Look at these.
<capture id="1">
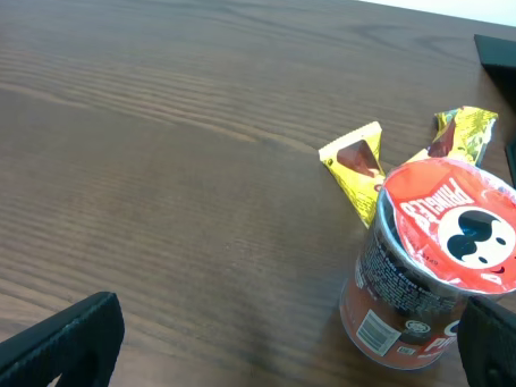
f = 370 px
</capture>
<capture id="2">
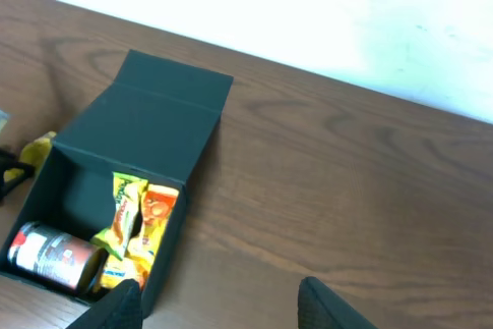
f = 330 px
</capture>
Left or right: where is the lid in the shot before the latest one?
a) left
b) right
b)
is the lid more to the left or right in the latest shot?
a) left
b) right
a)
